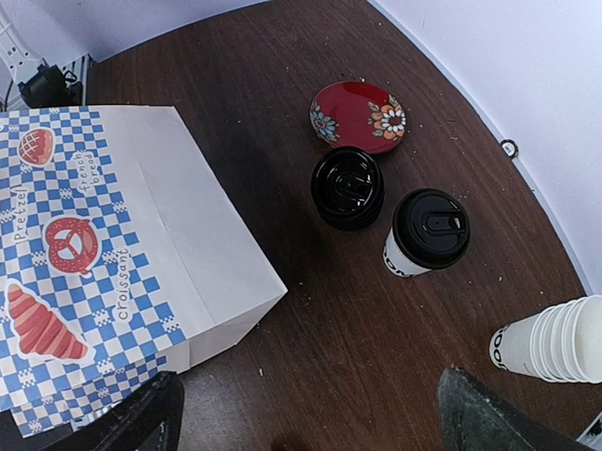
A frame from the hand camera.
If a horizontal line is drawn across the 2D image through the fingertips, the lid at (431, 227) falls above it.
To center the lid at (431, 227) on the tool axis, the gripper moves 12.5 centimetres to the right and 4.0 centimetres down.
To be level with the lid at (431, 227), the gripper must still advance 21.7 centimetres.
